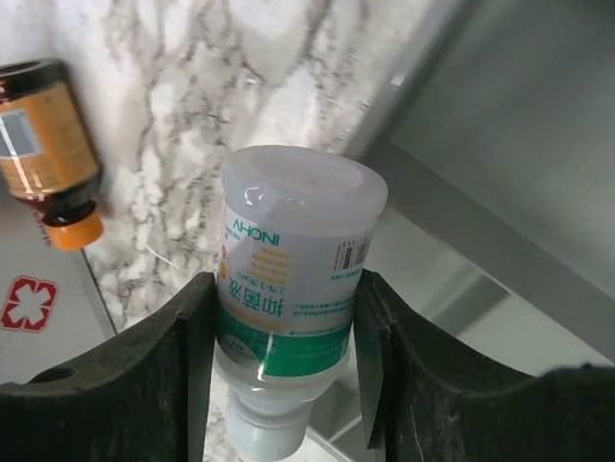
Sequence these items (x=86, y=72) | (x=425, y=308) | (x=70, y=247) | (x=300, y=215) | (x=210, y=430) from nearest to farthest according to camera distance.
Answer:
(x=300, y=215)
(x=425, y=308)
(x=86, y=72)
(x=70, y=247)
(x=210, y=430)

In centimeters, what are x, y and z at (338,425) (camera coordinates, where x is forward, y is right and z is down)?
(25.8, 1.7, 10.5)

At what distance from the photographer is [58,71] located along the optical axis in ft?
0.770

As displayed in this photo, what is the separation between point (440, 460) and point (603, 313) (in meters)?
0.147

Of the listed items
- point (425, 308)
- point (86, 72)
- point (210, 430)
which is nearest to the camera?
point (425, 308)

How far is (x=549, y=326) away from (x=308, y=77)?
0.455 feet

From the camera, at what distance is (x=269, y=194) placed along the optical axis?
0.111 m

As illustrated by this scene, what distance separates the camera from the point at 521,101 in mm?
154

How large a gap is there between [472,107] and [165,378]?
0.430ft

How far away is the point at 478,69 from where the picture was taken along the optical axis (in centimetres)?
15.5

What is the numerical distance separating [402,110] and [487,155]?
0.035 metres

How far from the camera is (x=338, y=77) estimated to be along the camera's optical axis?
0.587ft

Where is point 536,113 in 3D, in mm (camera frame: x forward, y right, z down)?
(154, 75, -38)

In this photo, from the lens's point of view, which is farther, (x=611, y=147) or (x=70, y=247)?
(x=70, y=247)

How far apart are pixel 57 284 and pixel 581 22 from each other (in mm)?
315

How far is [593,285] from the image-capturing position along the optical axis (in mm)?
174

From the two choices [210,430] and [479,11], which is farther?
[210,430]

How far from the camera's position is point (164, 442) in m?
0.087

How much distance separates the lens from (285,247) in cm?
11.3

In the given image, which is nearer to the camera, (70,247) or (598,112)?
(598,112)

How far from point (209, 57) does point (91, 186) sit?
0.111m

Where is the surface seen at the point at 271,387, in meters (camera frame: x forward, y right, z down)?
(0.135, -0.010, 0.044)

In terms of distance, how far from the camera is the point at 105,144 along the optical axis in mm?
260
